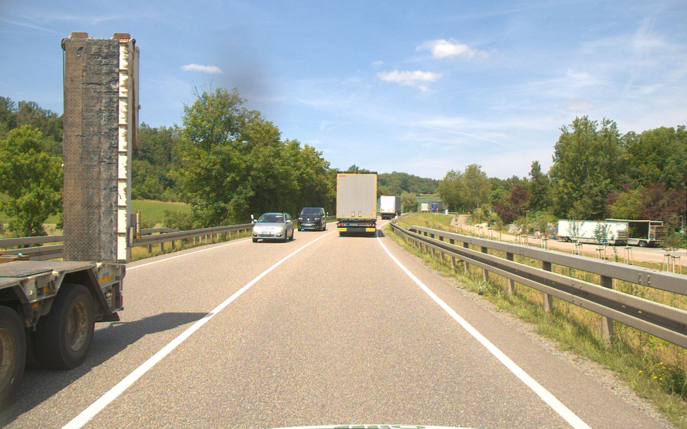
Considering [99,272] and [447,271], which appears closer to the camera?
[99,272]

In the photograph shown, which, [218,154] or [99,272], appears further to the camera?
[218,154]

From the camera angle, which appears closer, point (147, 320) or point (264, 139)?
point (147, 320)

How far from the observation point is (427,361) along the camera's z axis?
20.0 ft

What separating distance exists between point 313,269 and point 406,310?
6898 millimetres

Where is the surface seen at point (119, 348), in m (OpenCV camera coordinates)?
(-2.62, 1.49, 6.59)

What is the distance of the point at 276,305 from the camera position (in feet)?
31.7

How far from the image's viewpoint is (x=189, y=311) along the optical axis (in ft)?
29.2

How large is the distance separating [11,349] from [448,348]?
4454mm

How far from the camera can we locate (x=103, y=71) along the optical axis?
24.5 feet

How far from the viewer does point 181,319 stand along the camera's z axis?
8.20 meters

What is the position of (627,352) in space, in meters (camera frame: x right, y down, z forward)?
(3.12, 1.51, 6.47)

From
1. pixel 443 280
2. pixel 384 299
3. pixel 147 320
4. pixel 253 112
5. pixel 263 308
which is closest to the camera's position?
pixel 147 320

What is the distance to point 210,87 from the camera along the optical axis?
54547mm

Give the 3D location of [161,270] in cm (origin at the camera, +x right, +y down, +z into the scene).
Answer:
(-498, 151, 1536)

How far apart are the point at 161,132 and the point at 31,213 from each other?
79664mm

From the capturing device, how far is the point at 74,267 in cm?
583

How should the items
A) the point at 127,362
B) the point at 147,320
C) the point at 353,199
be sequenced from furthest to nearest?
the point at 353,199 > the point at 147,320 > the point at 127,362

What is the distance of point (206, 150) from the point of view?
53.8 meters

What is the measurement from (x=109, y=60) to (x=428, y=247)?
668 inches

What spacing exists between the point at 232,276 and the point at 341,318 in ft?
20.4

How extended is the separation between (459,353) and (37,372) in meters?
4.18

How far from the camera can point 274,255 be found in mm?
20943
